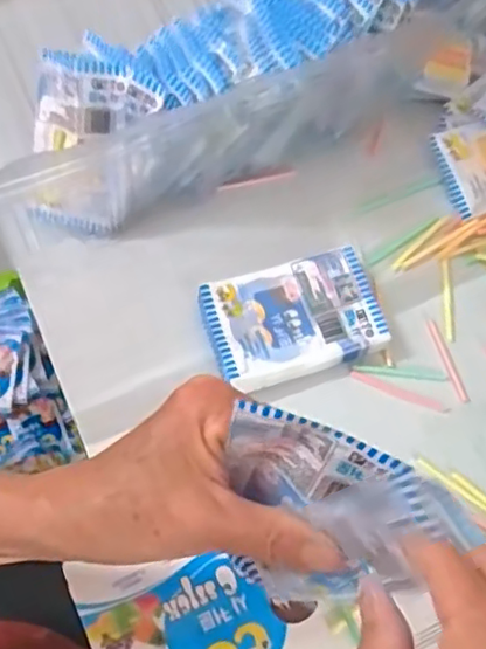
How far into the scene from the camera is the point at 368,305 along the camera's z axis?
45.9cm

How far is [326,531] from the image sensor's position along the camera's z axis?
0.892ft

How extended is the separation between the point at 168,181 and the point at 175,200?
21 mm

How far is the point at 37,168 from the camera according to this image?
1.166 feet

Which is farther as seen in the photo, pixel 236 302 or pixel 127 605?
pixel 236 302

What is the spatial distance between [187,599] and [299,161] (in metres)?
0.303

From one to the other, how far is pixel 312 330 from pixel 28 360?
0.569 metres

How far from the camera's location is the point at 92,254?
0.480 meters

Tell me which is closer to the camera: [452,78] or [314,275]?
[314,275]

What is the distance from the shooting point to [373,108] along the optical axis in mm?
511

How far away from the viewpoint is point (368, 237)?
1.637 ft

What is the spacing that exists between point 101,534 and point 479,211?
0.351 m

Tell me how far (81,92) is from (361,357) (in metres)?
0.234

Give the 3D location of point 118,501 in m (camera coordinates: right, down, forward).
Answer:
(-0.048, 0.068, 0.275)

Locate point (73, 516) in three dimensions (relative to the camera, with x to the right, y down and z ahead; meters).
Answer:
(-0.067, 0.075, 0.280)

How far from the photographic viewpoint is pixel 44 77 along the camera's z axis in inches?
17.98

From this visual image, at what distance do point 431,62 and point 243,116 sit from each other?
6.57 inches

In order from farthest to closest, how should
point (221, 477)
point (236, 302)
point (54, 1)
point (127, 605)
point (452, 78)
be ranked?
1. point (54, 1)
2. point (452, 78)
3. point (236, 302)
4. point (127, 605)
5. point (221, 477)

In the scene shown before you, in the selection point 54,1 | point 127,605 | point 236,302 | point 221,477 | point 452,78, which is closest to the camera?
point 221,477

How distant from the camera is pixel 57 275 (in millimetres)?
474

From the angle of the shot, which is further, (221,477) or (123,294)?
(123,294)

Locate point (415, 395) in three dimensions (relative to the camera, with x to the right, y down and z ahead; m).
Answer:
(0.109, 0.045, 0.451)

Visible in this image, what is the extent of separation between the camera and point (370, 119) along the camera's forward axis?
0.526 metres
